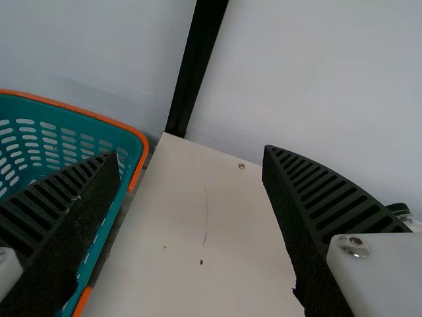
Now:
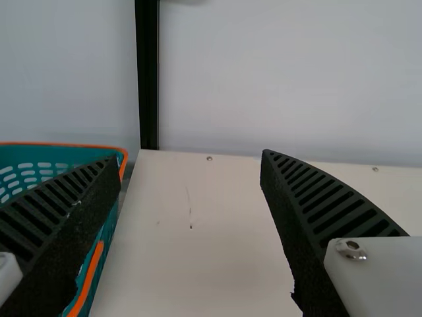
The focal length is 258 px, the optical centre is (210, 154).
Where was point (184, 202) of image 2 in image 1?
[201, 221]
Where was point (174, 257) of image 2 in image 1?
[176, 300]
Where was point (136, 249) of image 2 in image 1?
[134, 278]
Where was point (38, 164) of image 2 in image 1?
[40, 123]
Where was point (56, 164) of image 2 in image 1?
[61, 129]
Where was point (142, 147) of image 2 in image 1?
[166, 129]
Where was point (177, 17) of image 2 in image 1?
out of view
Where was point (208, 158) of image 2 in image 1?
[239, 166]
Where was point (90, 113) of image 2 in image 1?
[113, 72]
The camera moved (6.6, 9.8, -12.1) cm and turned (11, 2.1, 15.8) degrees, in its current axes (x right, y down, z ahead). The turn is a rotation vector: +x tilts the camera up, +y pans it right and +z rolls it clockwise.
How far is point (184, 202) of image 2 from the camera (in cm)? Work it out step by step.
In image 1: (201, 221)
Lens distortion: small
Without the rotation = (201, 221) rotated by (-11, -2.1, -15.8) degrees = (218, 278)
Shift in y = 278 − 202 = 76 px
Pixels from centre = 278 − 154 = 124 px
Depth = (focal length × move down − pixels from centre × move ahead) ÷ shift = (258 × 9.8 − 124 × (-12.1)) ÷ 76 = (2528.4 − (-1500.4)) ÷ 76 = 4028.8 ÷ 76 = 53.0 cm
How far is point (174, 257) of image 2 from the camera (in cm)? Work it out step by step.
In image 1: (176, 300)
Lens distortion: small
Without the rotation = (176, 300) rotated by (-11, -2.1, -15.8) degrees = (216, 380)
Shift in y = 380 − 257 = 123 px
Pixels from centre = 380 − 154 = 226 px
Depth = (focal length × move down − pixels from centre × move ahead) ÷ shift = (258 × 9.8 − 226 × (-12.1)) ÷ 123 = (2528.4 − (-2734.6)) ÷ 123 = 5263 ÷ 123 = 42.8 cm
